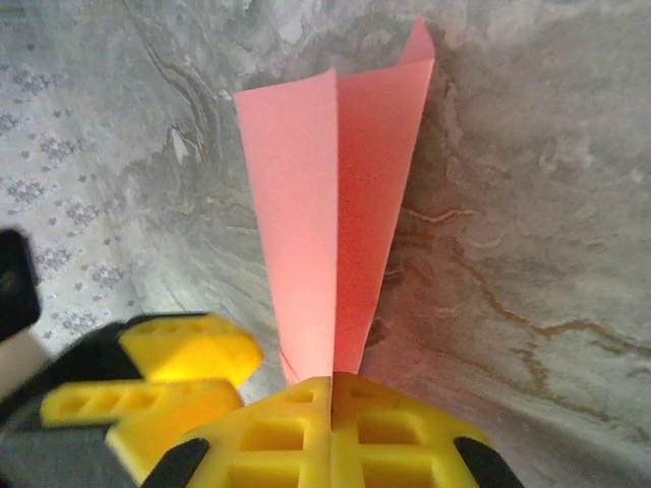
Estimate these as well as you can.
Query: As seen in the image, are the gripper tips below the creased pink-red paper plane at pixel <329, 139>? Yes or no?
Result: yes
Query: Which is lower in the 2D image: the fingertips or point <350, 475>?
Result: point <350, 475>
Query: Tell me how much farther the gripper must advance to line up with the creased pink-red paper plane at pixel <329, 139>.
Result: 3 cm
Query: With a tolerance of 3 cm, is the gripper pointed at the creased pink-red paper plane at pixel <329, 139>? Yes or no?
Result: no
